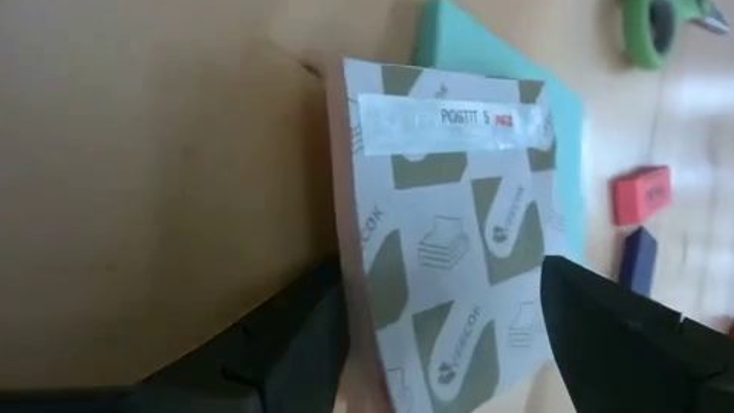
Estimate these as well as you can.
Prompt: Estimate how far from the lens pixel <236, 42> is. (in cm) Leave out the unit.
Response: 9

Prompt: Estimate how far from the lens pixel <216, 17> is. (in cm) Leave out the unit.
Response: 9

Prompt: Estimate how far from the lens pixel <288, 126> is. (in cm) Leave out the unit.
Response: 10

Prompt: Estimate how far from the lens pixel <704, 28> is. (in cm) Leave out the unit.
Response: 28

